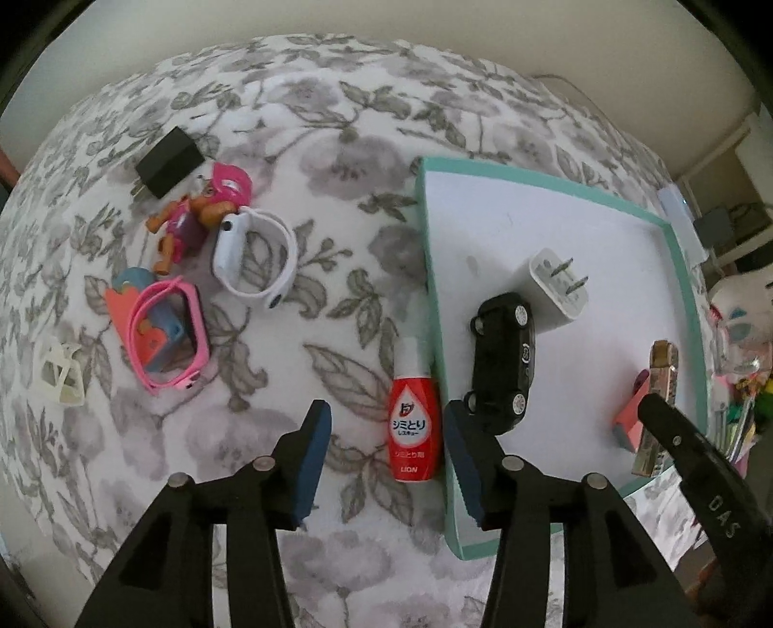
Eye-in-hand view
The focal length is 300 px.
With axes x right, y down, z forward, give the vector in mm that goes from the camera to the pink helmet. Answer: (-91, -87, 143)
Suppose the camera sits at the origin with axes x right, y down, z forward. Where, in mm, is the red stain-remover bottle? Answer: (14, 36, 140)
